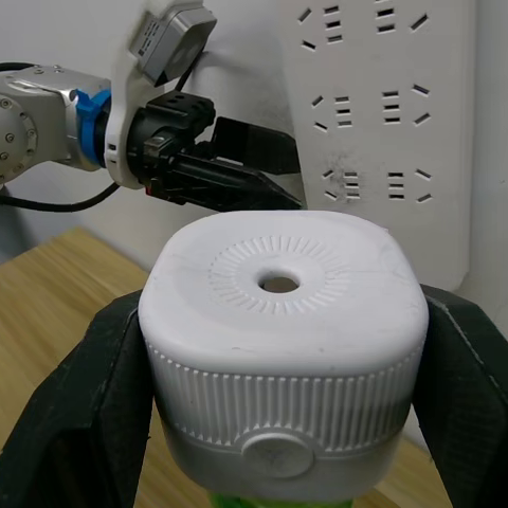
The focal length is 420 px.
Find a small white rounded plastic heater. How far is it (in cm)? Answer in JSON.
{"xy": [284, 320], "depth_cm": 7.2}
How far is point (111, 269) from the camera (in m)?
0.580
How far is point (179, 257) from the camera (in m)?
0.091
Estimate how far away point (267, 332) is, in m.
0.069
